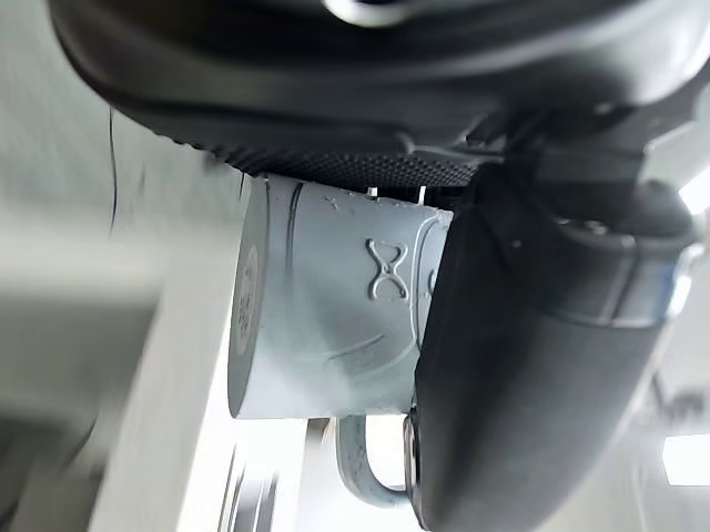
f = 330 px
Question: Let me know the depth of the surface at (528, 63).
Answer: 1.5 inches

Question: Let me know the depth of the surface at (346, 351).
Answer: 3.1 inches

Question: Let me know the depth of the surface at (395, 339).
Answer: 3.2 inches

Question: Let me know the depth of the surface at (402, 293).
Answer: 3.2 inches

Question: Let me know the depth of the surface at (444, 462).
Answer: 2.5 inches

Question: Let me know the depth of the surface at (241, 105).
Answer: 1.8 inches

